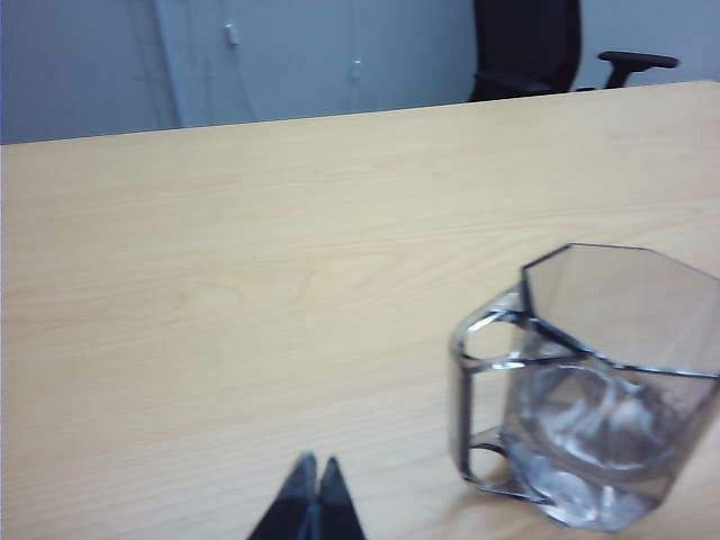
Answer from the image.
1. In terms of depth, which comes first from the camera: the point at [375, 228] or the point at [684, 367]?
The point at [684, 367].
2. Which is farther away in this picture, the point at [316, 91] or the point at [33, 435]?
The point at [316, 91].
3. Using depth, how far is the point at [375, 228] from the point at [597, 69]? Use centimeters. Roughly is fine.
Roughly 190 centimeters.
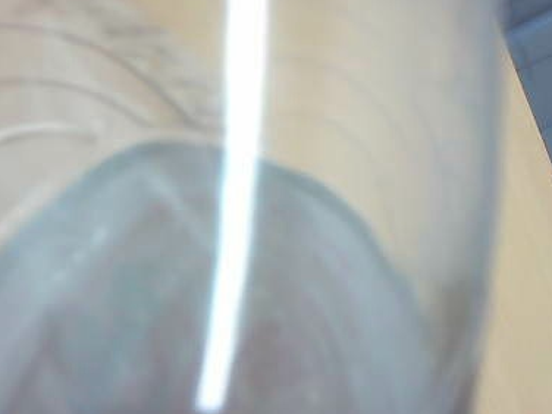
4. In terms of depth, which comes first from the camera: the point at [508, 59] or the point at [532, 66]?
The point at [508, 59].
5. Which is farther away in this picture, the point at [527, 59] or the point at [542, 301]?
The point at [527, 59].
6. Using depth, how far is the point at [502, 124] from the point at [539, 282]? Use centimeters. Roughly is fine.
Roughly 13 centimeters.
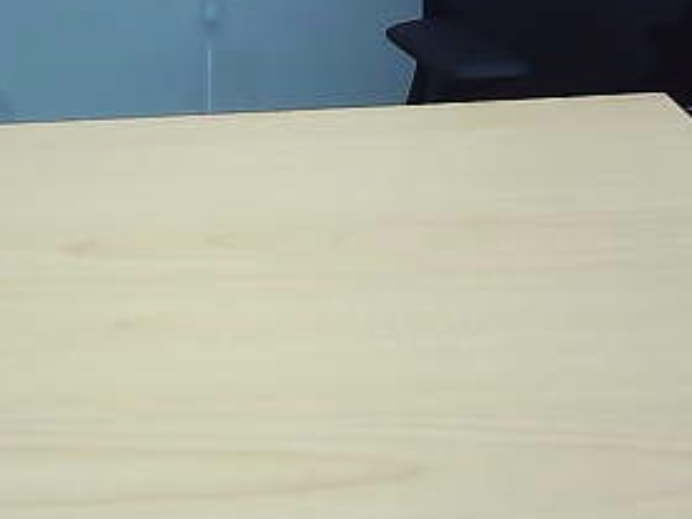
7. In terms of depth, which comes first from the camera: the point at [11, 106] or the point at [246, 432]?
The point at [246, 432].
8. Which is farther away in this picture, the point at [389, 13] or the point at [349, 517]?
The point at [389, 13].
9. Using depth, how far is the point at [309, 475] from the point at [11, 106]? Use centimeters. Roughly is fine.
Roughly 162 centimeters.
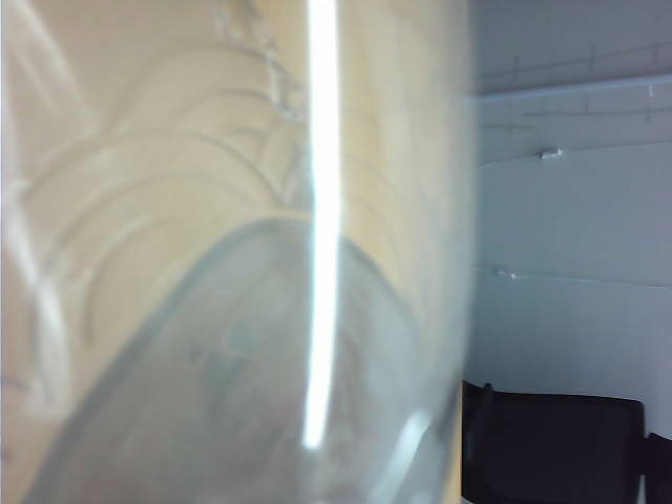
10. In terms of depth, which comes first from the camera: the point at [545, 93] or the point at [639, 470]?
The point at [639, 470].
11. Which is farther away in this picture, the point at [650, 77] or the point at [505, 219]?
The point at [505, 219].
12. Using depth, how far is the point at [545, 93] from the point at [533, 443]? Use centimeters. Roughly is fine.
Roughly 108 centimeters.
